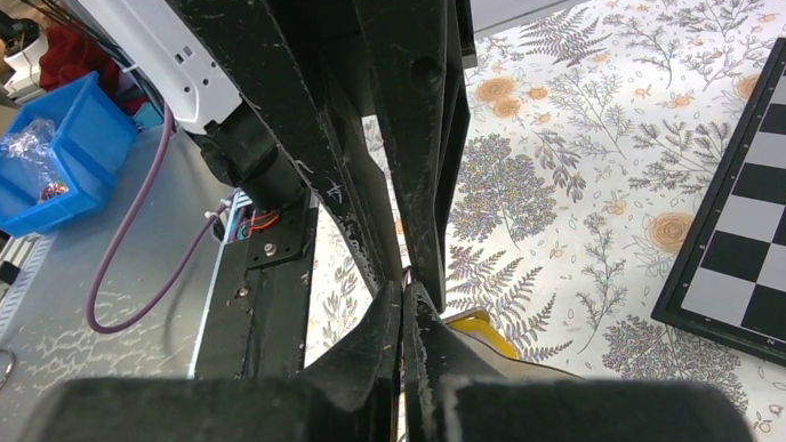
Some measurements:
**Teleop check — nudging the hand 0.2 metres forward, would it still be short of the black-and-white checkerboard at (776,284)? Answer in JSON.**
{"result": false}

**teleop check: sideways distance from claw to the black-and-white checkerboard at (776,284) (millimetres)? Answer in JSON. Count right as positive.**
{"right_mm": 249}

